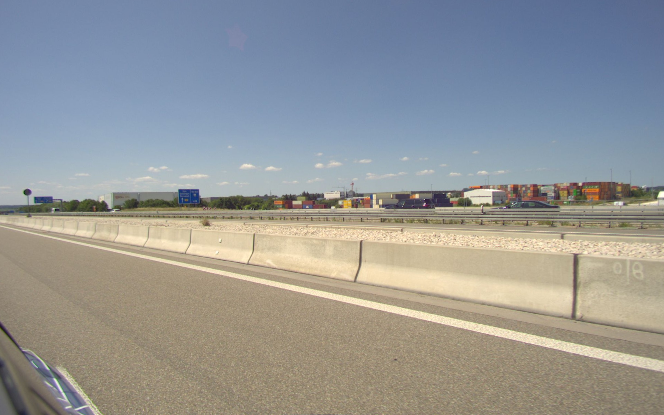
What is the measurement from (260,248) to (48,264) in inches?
247

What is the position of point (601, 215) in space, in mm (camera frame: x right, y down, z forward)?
(14879, 491, 18692)

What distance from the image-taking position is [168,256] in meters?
11.0

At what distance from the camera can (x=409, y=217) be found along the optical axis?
2640 cm

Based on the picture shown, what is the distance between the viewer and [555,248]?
5.43m

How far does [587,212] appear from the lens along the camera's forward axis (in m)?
19.3

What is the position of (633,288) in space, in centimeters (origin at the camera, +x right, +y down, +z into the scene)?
(367, 96, 413)

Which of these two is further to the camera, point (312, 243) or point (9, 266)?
point (9, 266)

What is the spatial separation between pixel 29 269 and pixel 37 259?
2.24m

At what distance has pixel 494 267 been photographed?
203 inches

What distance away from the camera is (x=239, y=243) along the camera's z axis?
31.4ft

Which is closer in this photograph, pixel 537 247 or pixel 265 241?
pixel 537 247

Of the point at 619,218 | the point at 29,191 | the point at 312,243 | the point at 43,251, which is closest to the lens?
the point at 312,243

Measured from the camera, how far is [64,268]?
358 inches

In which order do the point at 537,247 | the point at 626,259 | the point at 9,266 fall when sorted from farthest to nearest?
the point at 9,266
the point at 537,247
the point at 626,259

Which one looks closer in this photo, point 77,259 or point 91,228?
point 77,259

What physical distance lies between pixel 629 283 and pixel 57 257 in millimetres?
14324

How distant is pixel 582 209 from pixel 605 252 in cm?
1973

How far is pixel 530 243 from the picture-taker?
19.8 ft

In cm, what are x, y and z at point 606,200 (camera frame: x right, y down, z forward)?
(2353, -47, 2907)

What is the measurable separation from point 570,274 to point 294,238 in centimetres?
533

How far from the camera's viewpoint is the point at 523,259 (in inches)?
195

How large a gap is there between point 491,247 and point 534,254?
579mm
